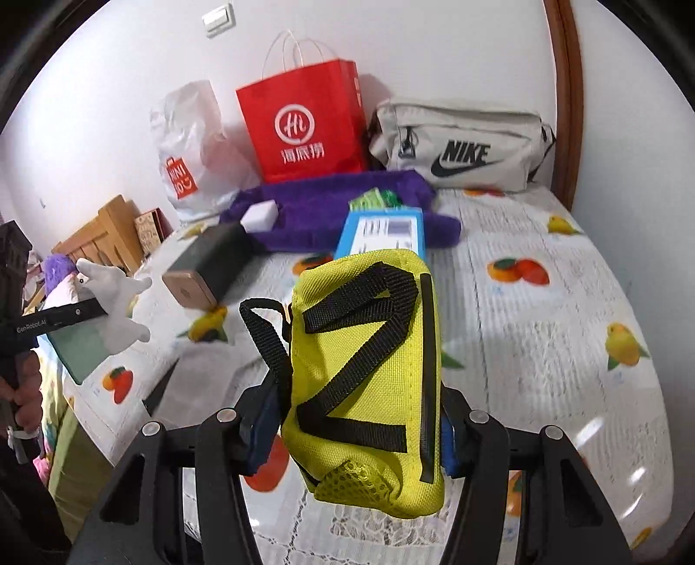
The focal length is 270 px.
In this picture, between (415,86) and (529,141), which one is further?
(415,86)

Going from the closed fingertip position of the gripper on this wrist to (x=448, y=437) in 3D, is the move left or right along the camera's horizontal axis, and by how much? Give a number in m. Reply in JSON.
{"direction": "right", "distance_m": 0.029}

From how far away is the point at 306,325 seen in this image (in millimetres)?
119

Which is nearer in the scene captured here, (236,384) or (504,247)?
(236,384)

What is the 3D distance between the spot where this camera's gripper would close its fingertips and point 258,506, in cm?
14.3

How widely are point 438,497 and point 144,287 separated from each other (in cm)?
31.0

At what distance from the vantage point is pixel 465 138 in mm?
388

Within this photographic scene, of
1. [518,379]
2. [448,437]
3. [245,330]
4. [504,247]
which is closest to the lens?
[448,437]

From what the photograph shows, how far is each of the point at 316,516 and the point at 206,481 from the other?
0.142 metres

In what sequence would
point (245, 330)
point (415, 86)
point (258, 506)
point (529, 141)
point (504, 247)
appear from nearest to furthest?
point (258, 506) → point (245, 330) → point (504, 247) → point (529, 141) → point (415, 86)

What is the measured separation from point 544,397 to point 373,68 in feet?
2.120

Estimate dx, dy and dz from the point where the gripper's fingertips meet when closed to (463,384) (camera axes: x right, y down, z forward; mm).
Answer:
(89, 36, 68)

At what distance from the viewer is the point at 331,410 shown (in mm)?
97

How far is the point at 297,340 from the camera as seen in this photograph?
0.116 metres

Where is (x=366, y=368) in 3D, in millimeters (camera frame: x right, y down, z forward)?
(5, 27, 97)

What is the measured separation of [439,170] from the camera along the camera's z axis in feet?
1.426

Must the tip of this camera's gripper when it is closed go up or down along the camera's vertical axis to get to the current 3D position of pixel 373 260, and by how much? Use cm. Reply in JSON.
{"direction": "up", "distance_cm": 5.1}

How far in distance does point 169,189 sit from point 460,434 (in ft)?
2.372

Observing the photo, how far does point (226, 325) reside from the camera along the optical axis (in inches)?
11.55

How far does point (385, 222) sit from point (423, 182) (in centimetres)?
19.0

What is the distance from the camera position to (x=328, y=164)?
0.491m

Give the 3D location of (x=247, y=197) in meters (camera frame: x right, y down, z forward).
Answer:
(-0.215, -0.199, 0.489)

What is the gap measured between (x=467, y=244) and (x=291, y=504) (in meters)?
0.347

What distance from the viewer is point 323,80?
36.8cm

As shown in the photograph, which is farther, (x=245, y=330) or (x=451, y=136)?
(x=451, y=136)

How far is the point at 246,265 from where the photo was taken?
376mm

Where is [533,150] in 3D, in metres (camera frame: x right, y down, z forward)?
(0.344, -0.278, 0.368)
